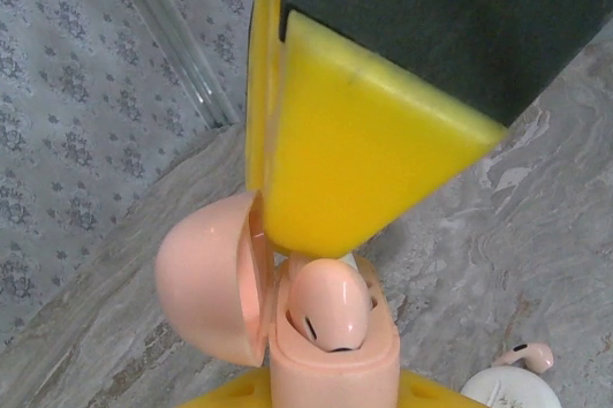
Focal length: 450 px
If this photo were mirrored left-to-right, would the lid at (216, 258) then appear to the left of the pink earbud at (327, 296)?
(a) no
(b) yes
(a)
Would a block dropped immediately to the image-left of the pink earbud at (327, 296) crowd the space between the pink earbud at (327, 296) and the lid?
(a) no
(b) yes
(b)
